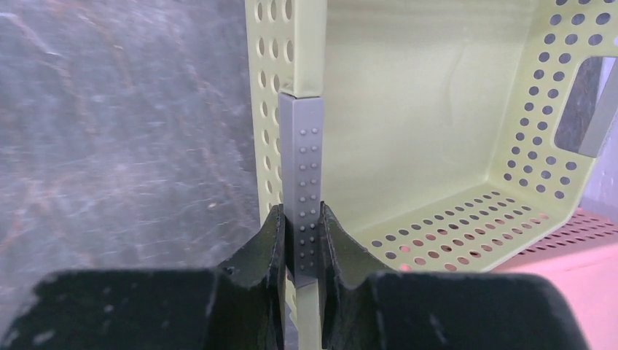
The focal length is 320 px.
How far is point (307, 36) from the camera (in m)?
0.10
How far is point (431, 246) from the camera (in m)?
0.24
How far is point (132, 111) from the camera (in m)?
0.24
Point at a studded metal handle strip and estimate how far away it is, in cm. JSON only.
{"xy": [301, 111], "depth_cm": 11.0}
